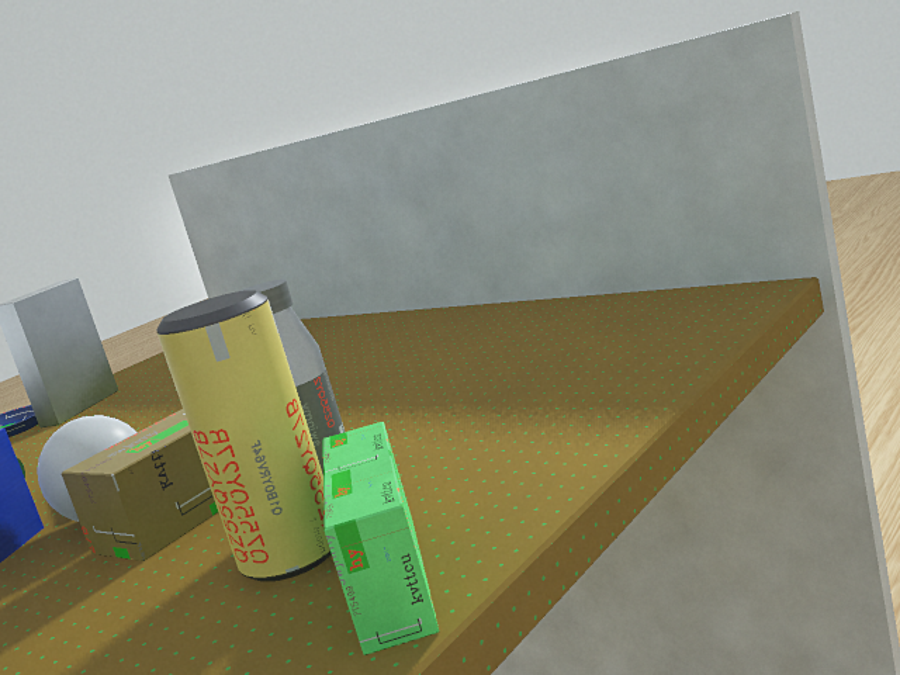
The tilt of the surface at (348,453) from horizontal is 0°.
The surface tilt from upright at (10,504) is 0°.
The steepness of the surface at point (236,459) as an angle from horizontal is 90°.
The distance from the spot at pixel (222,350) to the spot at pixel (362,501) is 101 millimeters.
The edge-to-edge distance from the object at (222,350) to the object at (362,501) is 5 millimeters.
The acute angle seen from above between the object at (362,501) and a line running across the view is 82°.
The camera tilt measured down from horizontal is 14°.
